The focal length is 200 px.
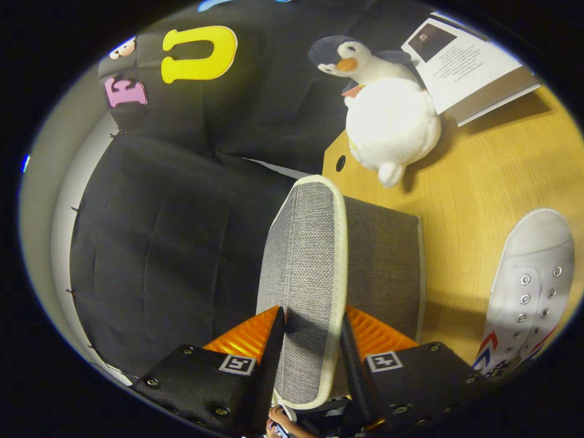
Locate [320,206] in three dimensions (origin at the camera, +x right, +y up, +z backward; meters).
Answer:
(0.022, 0.011, -0.155)

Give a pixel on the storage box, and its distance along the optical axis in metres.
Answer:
[384, 261], 0.182 metres

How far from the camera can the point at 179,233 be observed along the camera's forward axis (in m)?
0.861

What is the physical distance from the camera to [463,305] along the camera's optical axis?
0.429 feet

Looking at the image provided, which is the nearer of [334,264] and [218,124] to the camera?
[334,264]

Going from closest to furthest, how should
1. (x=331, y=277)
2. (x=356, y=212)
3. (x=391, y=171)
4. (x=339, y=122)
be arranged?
1. (x=331, y=277)
2. (x=356, y=212)
3. (x=391, y=171)
4. (x=339, y=122)

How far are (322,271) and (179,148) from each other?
3.815ft

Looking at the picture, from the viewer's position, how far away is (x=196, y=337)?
2.402 ft

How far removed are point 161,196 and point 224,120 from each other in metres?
0.533

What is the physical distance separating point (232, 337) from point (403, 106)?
30.4cm

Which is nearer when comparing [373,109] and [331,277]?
[331,277]

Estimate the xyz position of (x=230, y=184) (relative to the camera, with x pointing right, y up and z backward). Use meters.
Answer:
(-0.319, 0.206, -0.980)

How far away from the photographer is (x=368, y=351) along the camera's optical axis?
70 mm

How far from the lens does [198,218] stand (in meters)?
0.904

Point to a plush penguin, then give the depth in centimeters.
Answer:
(390, 115), 19.8 centimeters

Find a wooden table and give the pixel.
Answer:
(493, 176)

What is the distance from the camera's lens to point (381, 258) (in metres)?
0.183

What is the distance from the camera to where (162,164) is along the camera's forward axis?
90.1cm

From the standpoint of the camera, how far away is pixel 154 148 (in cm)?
90.1

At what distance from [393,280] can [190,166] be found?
1078 millimetres

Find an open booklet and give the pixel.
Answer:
(463, 61)
